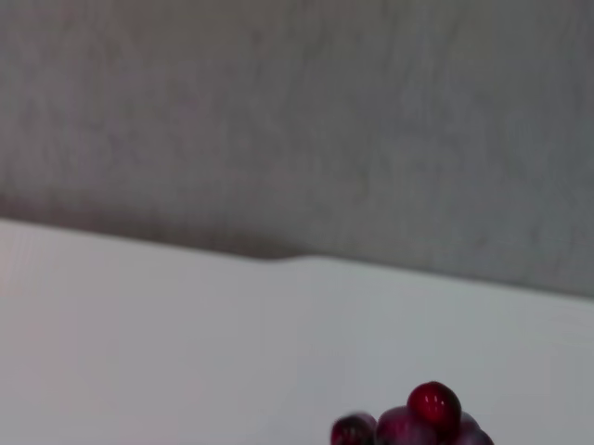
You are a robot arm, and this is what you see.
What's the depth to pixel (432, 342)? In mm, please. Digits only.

426

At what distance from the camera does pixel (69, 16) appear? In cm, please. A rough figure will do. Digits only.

47

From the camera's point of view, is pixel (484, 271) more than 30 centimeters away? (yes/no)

Yes.

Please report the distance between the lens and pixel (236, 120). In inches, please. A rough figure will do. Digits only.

19

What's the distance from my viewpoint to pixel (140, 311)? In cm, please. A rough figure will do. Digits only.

44

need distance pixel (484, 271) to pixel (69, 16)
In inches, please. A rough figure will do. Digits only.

16

